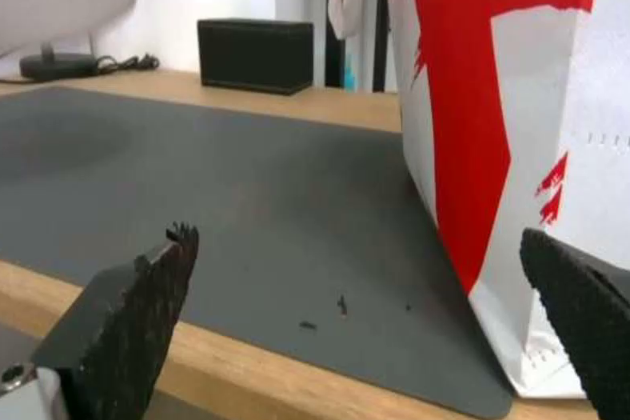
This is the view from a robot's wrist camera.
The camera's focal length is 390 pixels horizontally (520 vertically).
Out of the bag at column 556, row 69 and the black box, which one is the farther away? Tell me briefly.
The black box, by depth.
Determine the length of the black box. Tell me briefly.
That's around 0.226 m.
